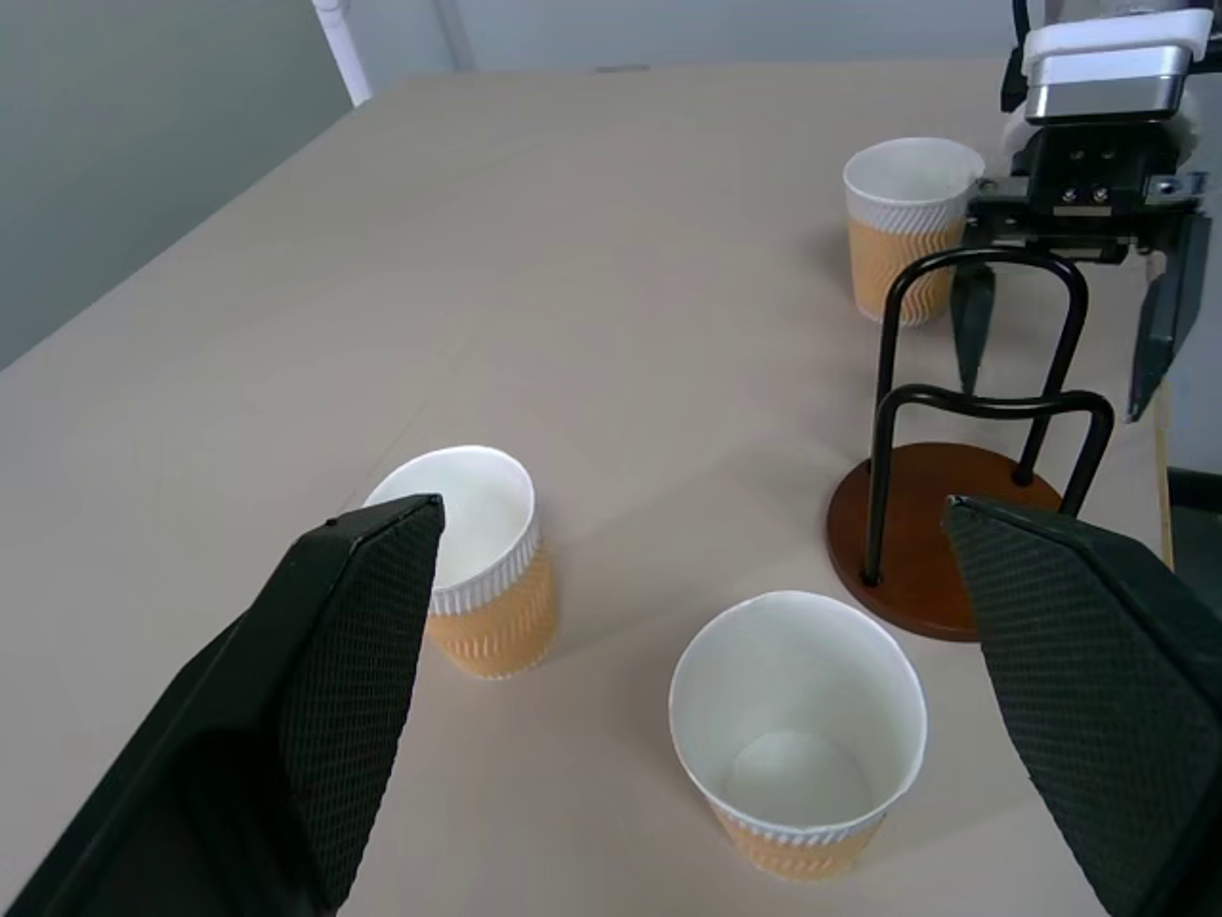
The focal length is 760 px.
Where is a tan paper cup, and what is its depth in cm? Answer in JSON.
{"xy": [493, 597], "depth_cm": 28.2}
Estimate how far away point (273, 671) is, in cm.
6.1
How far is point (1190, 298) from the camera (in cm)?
26.6
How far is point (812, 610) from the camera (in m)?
0.239
